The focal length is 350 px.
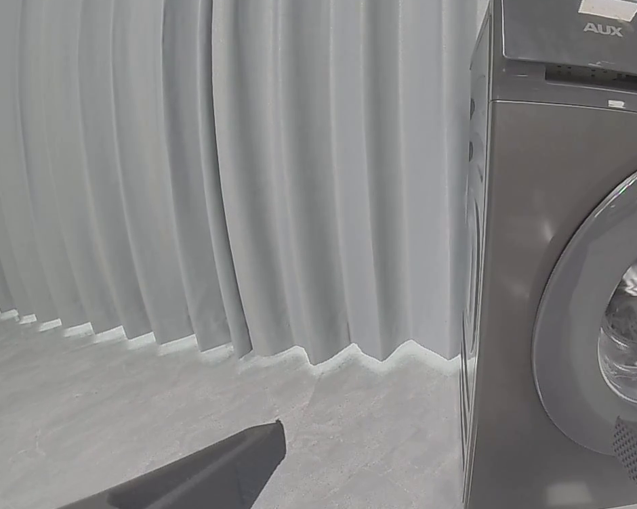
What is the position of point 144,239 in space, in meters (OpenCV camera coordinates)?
(-0.567, -0.044, 1.148)

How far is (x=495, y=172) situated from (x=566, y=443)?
0.430 meters

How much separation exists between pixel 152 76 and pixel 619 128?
1.120m

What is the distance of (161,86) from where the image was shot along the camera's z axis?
924 mm

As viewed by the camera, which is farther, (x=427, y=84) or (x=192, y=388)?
(x=192, y=388)

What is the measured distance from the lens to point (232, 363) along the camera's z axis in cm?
116.8

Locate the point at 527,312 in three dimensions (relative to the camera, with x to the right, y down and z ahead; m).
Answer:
(0.237, 0.070, 0.355)

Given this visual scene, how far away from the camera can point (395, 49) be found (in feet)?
2.539

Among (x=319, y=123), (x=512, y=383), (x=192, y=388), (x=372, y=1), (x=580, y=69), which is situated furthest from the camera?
(x=192, y=388)

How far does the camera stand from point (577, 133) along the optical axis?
0.272 metres

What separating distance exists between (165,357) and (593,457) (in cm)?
127.5

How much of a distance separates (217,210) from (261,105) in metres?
0.301

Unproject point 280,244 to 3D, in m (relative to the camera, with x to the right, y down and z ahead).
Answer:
(-0.111, -0.028, 1.045)

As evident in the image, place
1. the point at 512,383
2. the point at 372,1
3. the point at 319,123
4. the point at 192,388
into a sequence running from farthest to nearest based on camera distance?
the point at 192,388 → the point at 319,123 → the point at 372,1 → the point at 512,383

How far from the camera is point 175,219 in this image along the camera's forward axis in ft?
3.450

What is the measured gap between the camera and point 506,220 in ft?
1.086

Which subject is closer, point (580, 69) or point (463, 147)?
point (580, 69)

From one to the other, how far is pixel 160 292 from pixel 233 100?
0.675 m

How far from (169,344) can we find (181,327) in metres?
0.104

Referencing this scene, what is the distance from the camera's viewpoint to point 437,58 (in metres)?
0.716

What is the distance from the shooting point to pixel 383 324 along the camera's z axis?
39.65 inches

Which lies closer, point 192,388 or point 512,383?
point 512,383

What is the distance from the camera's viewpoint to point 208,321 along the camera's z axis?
3.853 ft
